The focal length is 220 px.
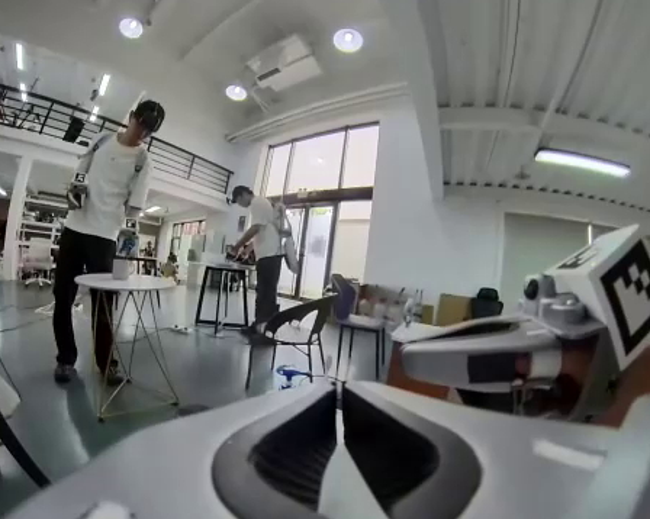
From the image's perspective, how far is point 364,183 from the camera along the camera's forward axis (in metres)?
4.57

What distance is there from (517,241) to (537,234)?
40.9cm

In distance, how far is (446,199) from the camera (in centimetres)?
357.5

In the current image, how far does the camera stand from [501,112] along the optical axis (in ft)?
4.99

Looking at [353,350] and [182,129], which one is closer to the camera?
[353,350]

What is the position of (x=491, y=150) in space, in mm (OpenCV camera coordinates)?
(2044, -1417, 2206)

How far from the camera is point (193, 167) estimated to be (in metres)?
5.20

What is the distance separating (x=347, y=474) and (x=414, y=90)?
2544 mm

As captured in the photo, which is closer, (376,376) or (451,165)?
(376,376)

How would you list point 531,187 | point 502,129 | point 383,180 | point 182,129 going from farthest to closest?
point 182,129 > point 383,180 > point 531,187 > point 502,129

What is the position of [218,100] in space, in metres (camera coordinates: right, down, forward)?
(-3.003, -4.513, 5.214)

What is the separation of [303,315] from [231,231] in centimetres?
539.1

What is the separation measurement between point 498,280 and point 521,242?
79.2 centimetres

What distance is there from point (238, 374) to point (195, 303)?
2486mm

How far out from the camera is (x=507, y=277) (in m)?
2.99

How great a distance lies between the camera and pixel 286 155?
228.35 inches

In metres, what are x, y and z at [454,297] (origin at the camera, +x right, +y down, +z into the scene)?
(2.173, 0.620, 3.292)

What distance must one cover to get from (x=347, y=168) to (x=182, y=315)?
4.31m

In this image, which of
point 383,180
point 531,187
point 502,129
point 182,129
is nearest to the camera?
point 502,129

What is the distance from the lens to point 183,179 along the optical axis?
15.950 ft

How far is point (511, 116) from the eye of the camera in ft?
4.83

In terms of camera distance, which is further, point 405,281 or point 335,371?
point 405,281

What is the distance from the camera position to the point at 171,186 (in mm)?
4654
